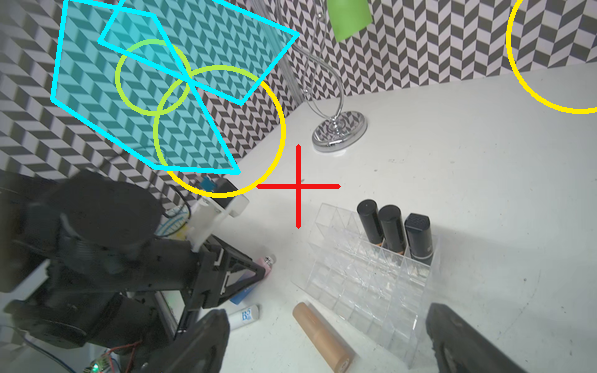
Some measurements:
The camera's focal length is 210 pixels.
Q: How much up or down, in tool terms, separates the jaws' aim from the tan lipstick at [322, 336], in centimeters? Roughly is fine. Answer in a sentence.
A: The tan lipstick at [322, 336] is 14 centimeters down.
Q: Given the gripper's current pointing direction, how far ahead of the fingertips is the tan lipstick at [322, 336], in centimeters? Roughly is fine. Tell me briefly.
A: The tan lipstick at [322, 336]: 7 centimeters.
